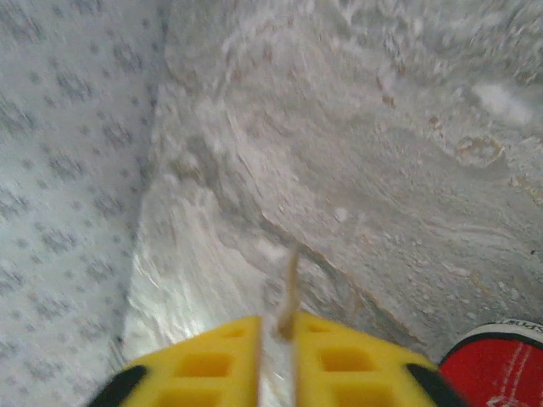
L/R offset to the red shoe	84 millimeters to the right
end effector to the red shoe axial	18 millimeters
